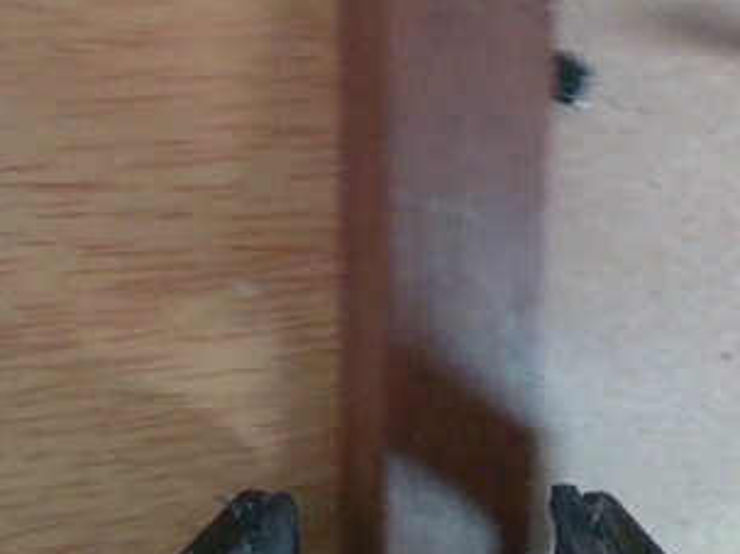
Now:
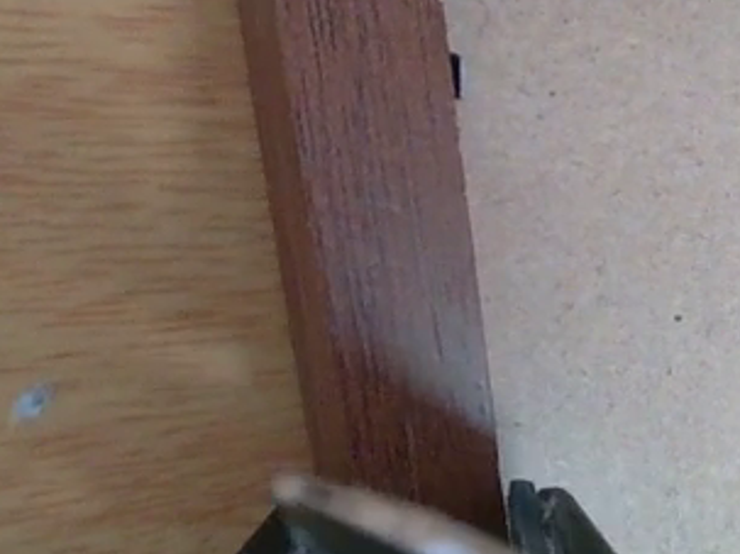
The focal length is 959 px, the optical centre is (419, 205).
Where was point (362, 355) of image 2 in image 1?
moved
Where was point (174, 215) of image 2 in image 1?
[41, 460]
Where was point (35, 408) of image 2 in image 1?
out of view
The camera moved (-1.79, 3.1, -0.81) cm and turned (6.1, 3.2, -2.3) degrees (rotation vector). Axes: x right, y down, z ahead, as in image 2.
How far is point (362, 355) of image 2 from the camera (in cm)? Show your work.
Match in image 1: it moved, so can't triangulate
Estimated depth ≈ 8.6 cm
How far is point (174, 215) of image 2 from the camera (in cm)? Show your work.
Match in image 1: (41, 460)
Lens distortion: small
Without the rotation = (41, 460) rotated by (-6.1, -3.2, 2.3) degrees = (-50, 563)
Parallax in y = 563 - 215 = 348 px
Pixels from centre = 563 - 205 = 358 px
Depth = (focal length * move down - pixels from centre * move ahead) / parallax = (959 * 3.1 - 358 * (-0.81)) / 348 = (2972.9 - (-289.98)) / 348 = 3262.88 / 348 = 9.4 cm
